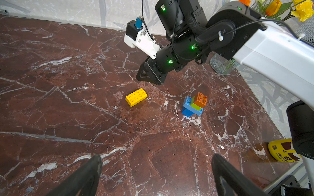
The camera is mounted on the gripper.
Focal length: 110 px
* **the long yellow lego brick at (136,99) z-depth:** 0.350m
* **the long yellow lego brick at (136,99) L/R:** left
